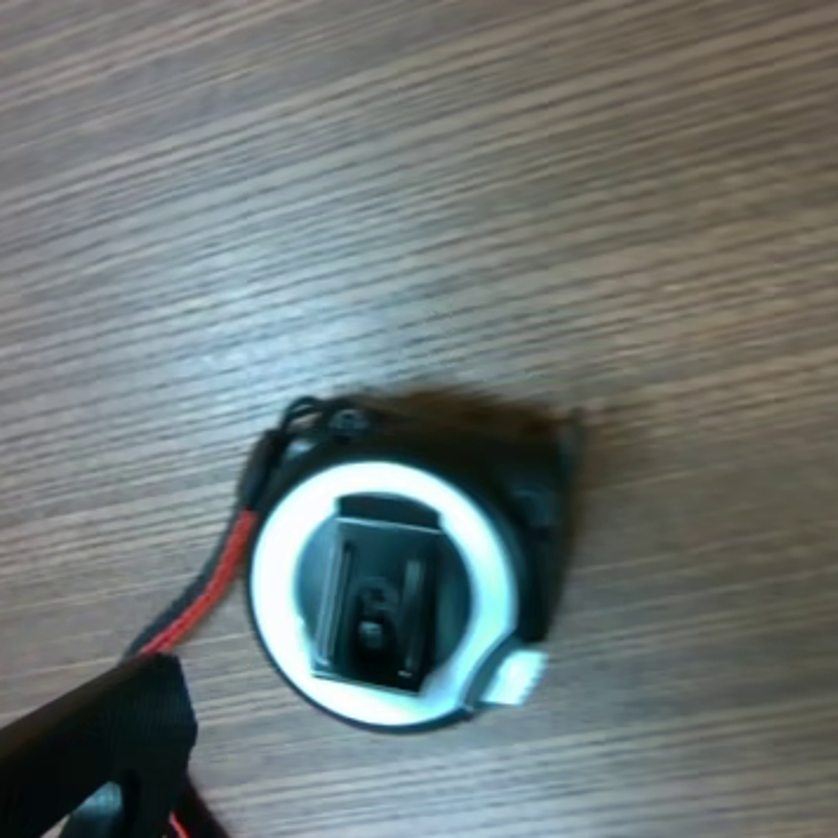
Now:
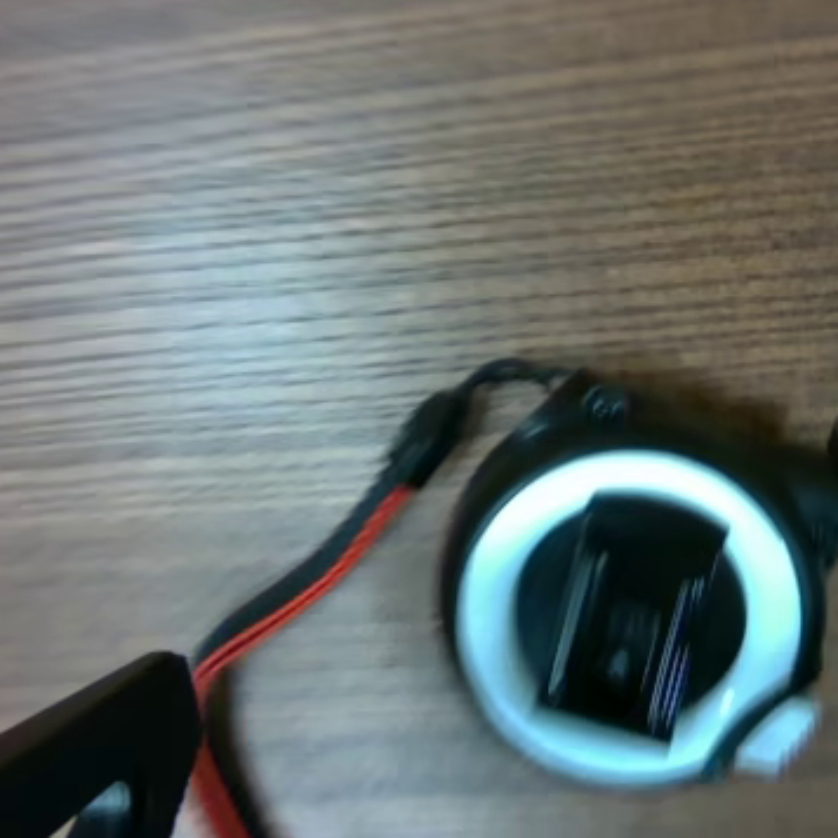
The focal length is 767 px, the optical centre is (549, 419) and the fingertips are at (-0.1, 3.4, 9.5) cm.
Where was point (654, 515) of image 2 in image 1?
[386, 510]
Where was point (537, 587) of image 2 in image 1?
[309, 579]
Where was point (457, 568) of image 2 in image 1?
[249, 572]
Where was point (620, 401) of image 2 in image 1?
[365, 420]
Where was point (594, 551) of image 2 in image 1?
[343, 545]
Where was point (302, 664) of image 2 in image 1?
[206, 669]
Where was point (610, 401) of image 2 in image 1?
[355, 421]
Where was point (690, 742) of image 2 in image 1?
[444, 690]
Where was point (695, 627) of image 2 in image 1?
[422, 596]
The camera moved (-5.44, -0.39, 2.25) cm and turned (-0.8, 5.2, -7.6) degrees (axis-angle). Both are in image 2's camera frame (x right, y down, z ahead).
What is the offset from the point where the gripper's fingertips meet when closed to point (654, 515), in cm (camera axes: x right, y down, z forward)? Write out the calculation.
In image 1: (386, 510)
Lens distortion: small
Corrected for the turn = (386, 510) rotated by (0.8, -5.2, 7.6) degrees = (302, 474)
Shift in x = 302 − 654 = -352 px
Pixels from centre = 302 − 549 = -247 px
Depth = (focal length × move right − pixels from centre × move ahead) ÷ shift = (767 × (-5.44) − (-247) × 2.25) ÷ (-352) = (-4172.48 − (-555.75)) ÷ (-352) = -3616.73 ÷ (-352) = 10.3 cm
Right of the camera = (x − centre x) × depth ÷ focal length = (654 − 549) × 10.3 ÷ 767 = 1.4 cm
Down from the camera = (y − centre y) × depth ÷ focal length = (515 − 419) × 10.3 ÷ 767 = 1.3 cm
Offset = (right, down, depth) − fingertips = (1.4, 1.3, 10.3) − (-0.1, 3.4, 9.5) = (1.5, -2.1, 0.8) cm
Between the fingers? no
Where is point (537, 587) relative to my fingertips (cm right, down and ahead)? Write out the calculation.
In image 1: (309, 579)
Lens distortion: small
Corrected for the turn = (309, 579) rotated by (0.8, -5.2, 7.6) degrees = (212, 534)
Shift in x = 212 − 537 = -325 px
Pixels from centre = 212 − 549 = -337 px
Depth = (focal length × move right − pixels from centre × move ahead) ÷ shift = (767 × (-5.44) − (-337) × 2.25) ÷ (-325) = (-4172.48 − (-758.25)) ÷ (-325) = -3414.23 ÷ (-325) = 10.5 cm
Right of the camera = (x − centre x) × depth ÷ focal length = (537 − 549) × 10.5 ÷ 767 = -0.2 cm
Down from the camera = (y − centre y) × depth ÷ focal length = (587 − 419) × 10.5 ÷ 767 = 2.3 cm
Offset = (right, down, depth) − fingertips = (-0.2, 2.3, 10.5) − (-0.1, 3.4, 9.5) = (-0.1, -1.1, 1.0) cm
Between the fingers? maybe
